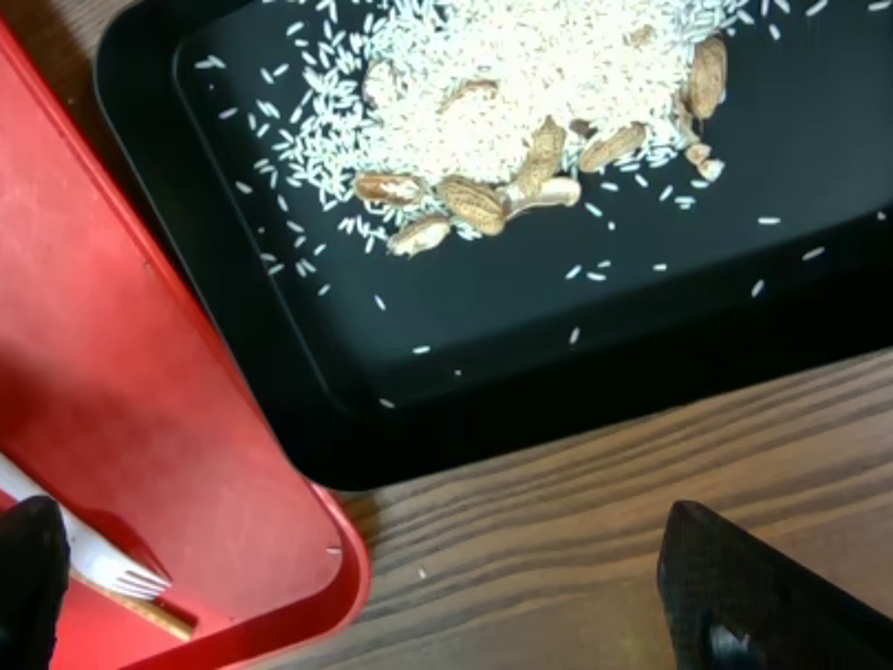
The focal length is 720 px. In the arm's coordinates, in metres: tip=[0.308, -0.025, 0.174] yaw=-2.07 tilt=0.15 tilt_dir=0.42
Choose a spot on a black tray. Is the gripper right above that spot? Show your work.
Black tray: at (865, 117)
Spot straight below the gripper: (423, 205)
Offset right in the image ≈ 0.145 m
Offset up in the image ≈ 0.036 m
Image right, in the arm's axes = (cos(yaw), sin(yaw)) = (cos(-2.07), sin(-2.07)) = (-0.479, -0.878)
Image up, in the arm's axes = (-sin(yaw), cos(yaw)) = (0.878, -0.479)
Move = offset right · image right + offset up · image up = 0.145 · (-0.479, -0.878) + 0.036 · (0.878, -0.479) = (-0.038, -0.145) m
New position = tip + move = (0.308, -0.025) + (-0.038, -0.145) = (0.270, -0.170) m
Distance to move = √((-0.038)² + (-0.145)²) = 0.150 m
Lined up (within 0.02 m)? 0.150 ≥ 0.02, so no
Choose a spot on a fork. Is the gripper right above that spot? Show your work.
Fork: at (106, 567)
Spot straight below the gripper: (423, 205)
Offset right in the image ≈ -0.145 m
Offset up in the image ≈ -0.183 m
Image right, in the arm's axes = (cos(yaw), sin(yaw)) = (cos(-2.07), sin(-2.07)) = (-0.479, -0.878)
Image up, in the arm's axes = (-sin(yaw), cos(yaw)) = (0.878, -0.479)
Move = offset right · image right + offset up · image up = -0.145 · (-0.479, -0.878) + (-0.183) · (0.878, -0.479) = (-0.091, 0.215) m
New position = tip + move = (0.308, -0.025) + (-0.091, 0.215) = (0.217, 0.190) m
Distance to move = √((-0.091)² + 0.215²) = 0.233 m
Lined up (within 0.02 m)? 0.233 ≥ 0.02, so no
